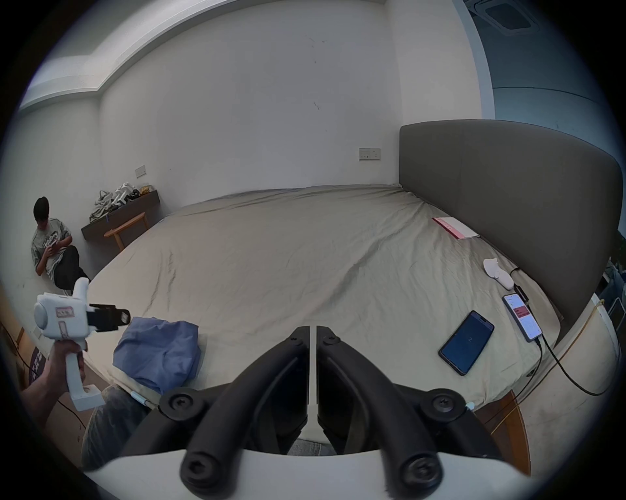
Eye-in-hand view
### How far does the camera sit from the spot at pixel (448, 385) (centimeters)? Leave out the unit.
20.3

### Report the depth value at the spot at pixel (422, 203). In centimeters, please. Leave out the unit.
96.8

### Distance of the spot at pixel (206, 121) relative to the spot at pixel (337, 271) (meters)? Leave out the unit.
1.554

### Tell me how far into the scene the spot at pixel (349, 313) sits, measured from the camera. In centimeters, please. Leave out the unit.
37.9

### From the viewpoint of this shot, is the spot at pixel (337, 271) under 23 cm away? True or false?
false

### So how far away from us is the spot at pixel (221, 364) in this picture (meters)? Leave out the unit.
0.282

